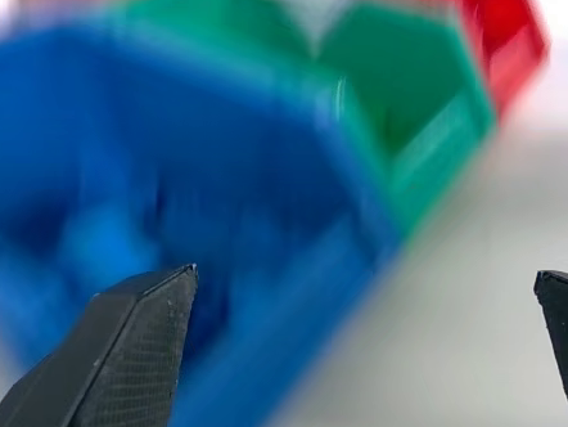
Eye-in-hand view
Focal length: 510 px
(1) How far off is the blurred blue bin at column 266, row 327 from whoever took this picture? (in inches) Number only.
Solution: 5
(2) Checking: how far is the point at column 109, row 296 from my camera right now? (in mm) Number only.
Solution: 77
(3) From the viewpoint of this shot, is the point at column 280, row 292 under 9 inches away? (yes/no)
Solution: yes
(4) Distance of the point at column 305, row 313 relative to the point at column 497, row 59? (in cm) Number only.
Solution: 24
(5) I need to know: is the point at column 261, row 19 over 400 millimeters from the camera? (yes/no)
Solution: no
